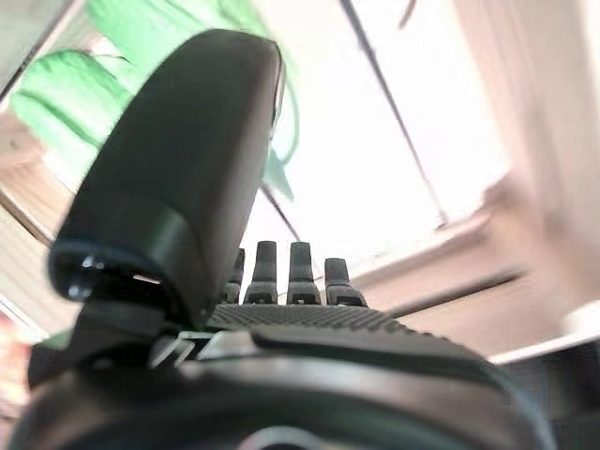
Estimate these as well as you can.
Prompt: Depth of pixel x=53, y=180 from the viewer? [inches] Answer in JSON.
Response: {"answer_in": 11.4}

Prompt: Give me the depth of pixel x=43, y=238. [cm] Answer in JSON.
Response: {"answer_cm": 27.0}

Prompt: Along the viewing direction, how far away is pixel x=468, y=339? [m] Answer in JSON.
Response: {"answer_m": 0.166}

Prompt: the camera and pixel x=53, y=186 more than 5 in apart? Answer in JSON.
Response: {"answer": true}

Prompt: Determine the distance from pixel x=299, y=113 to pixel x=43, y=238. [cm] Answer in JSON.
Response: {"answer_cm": 26.3}

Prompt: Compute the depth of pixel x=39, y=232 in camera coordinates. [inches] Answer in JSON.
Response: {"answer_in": 10.6}

